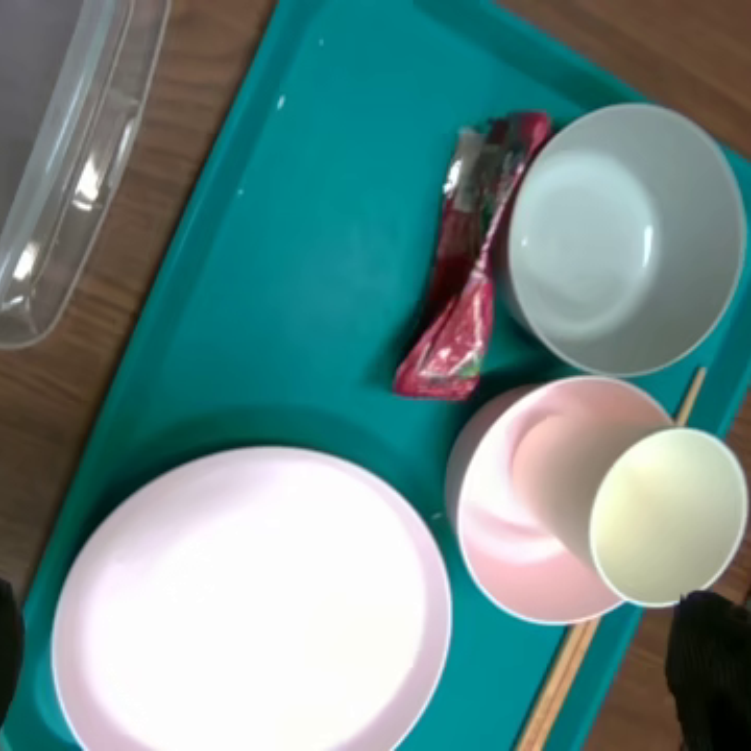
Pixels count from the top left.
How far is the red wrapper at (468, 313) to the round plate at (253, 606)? approx. 17.5 cm
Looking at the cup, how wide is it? approx. 9.0 cm
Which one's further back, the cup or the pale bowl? the pale bowl
